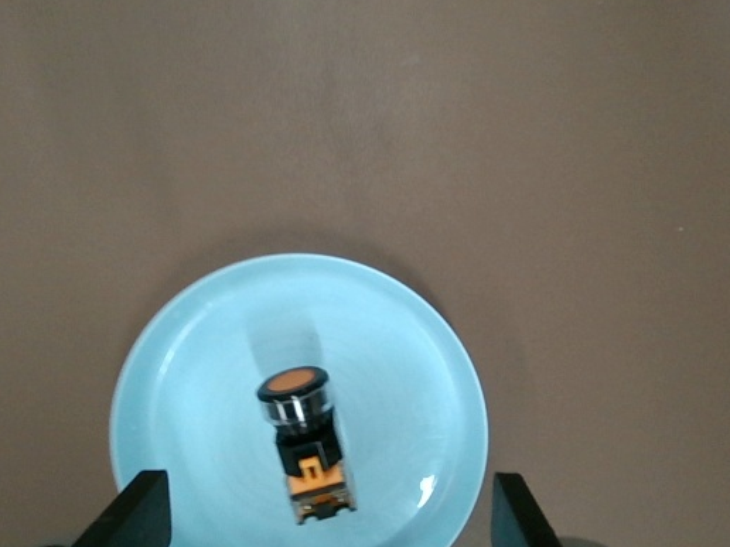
The light blue plate seen at (191, 403) appears at a camera distance of 10.9 inches.
The 3D distance between the light blue plate seen at (191, 403) and point (62, 406) comes to 2.7 inches.
Looking through the camera, the orange switch seen at (302, 438) is about 9.9 inches away.
The camera sees point (246, 113) at a depth of 11.0 inches.
Taking depth into account, the orange switch seen at (302, 438) and point (693, 522) are 8.8 inches apart.
